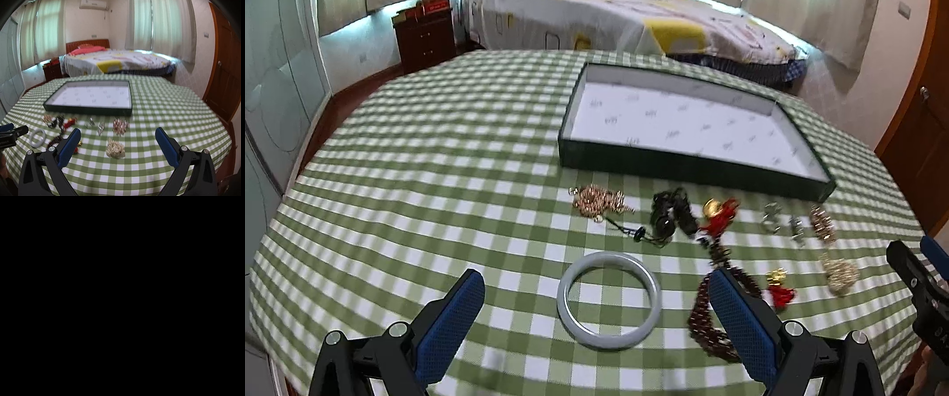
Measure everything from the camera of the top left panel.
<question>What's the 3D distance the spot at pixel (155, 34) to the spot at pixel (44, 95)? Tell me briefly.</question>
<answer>75.5 inches or so.</answer>
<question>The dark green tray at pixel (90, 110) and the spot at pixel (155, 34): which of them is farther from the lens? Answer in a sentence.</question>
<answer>The spot at pixel (155, 34) is the more distant one.</answer>
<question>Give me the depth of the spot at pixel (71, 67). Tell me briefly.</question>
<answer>49.0 inches from the camera.</answer>
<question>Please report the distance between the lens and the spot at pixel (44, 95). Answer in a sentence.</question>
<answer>The depth is 15.5 inches.</answer>
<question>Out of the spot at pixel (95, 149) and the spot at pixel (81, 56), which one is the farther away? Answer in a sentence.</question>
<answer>The farther one is the spot at pixel (81, 56).</answer>
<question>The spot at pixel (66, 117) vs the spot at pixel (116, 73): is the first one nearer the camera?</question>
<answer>Yes.</answer>
